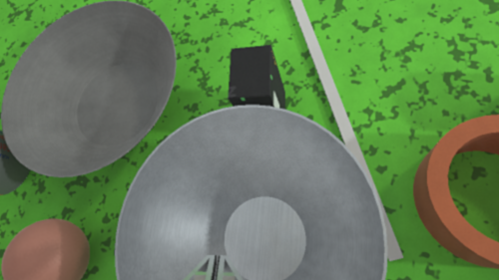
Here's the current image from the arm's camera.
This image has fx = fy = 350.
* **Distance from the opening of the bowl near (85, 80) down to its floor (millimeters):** 55
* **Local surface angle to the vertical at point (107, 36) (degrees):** 40
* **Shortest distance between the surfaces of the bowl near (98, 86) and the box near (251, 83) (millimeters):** 60
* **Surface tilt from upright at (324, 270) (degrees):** 35
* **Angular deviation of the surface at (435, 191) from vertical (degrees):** 89
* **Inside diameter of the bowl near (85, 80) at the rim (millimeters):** 187
